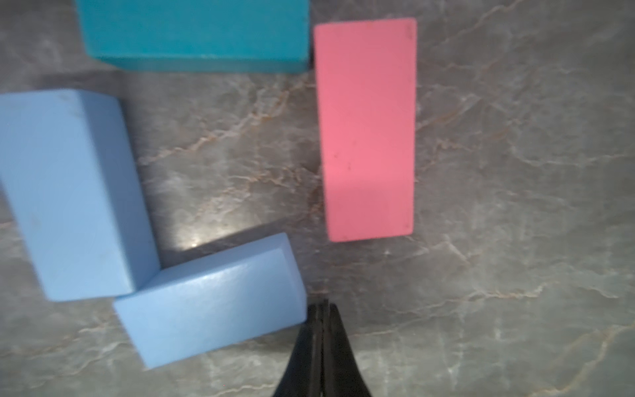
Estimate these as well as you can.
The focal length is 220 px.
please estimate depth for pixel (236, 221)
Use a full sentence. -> Relative to the camera, pixel (236, 221) sits at a depth of 8.6 cm.
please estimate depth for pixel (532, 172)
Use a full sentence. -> Relative to the camera, pixel (532, 172) sits at a depth of 8.9 cm.
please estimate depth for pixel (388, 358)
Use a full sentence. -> Relative to the camera, pixel (388, 358) sits at a depth of 10.4 cm.
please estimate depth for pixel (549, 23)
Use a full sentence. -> Relative to the camera, pixel (549, 23) sits at a depth of 7.8 cm.
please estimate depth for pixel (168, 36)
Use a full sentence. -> Relative to the camera, pixel (168, 36) sits at a depth of 6.0 cm.
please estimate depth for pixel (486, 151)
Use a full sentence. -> Relative to the camera, pixel (486, 151) sits at a depth of 8.6 cm.
